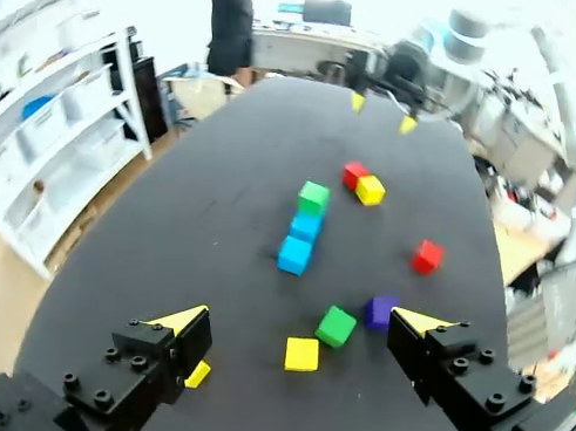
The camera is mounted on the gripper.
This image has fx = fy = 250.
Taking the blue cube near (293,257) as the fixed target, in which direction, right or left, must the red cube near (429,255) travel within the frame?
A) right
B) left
B) left
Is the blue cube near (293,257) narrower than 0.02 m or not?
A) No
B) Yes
A) No
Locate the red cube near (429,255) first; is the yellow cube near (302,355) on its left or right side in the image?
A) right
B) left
B) left
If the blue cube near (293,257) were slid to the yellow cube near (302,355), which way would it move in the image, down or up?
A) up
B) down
B) down
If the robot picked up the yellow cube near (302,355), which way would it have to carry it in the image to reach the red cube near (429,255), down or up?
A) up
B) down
A) up
